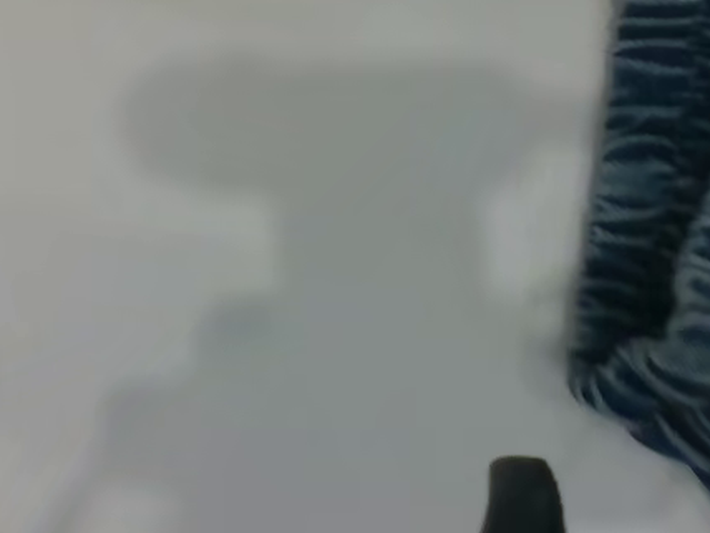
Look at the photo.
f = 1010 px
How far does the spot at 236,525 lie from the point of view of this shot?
24.8 centimeters
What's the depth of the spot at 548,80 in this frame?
24.6 centimeters
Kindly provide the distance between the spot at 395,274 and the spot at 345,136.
3.5 centimeters
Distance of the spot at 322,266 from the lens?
24.6 centimeters
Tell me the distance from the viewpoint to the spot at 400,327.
24.8 centimeters
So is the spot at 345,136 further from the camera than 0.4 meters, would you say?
Nope
